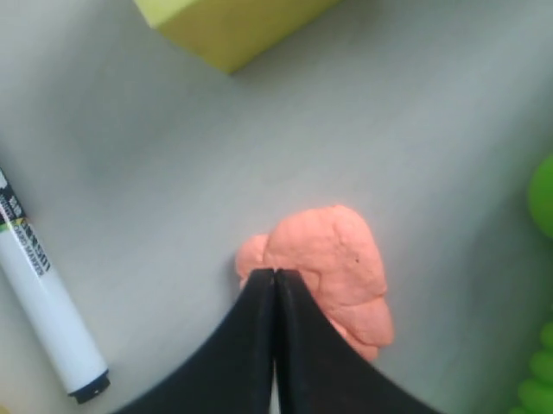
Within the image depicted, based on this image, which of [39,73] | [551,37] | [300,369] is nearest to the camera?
[300,369]

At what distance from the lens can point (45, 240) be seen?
0.535 ft

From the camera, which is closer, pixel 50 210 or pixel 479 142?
pixel 479 142

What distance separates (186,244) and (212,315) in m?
0.028

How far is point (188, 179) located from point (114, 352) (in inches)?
2.85

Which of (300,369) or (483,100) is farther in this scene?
(483,100)

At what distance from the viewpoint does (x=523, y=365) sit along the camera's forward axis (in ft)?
0.458

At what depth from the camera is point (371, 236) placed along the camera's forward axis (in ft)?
0.470

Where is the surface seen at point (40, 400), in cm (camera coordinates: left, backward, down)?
(9.3, -17.0, 8.4)

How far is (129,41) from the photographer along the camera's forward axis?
0.151 metres

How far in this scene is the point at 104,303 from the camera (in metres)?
0.162

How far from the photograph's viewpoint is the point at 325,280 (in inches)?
5.33

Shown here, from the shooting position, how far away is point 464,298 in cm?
14.1

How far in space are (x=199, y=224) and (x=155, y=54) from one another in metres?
0.062

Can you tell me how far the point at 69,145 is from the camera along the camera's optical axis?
0.158 metres

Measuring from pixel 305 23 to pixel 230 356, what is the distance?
0.352 ft

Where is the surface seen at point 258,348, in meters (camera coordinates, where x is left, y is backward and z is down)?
(0.003, -0.077, 0.029)

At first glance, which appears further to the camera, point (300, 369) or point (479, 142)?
point (479, 142)

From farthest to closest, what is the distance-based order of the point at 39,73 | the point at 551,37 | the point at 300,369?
the point at 39,73 → the point at 551,37 → the point at 300,369

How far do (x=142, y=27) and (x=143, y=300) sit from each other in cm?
9.9

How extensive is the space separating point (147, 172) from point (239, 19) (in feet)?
0.231

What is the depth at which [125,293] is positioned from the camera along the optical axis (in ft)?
0.525

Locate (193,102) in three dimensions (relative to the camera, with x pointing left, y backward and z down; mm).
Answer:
(29, -150, -30)
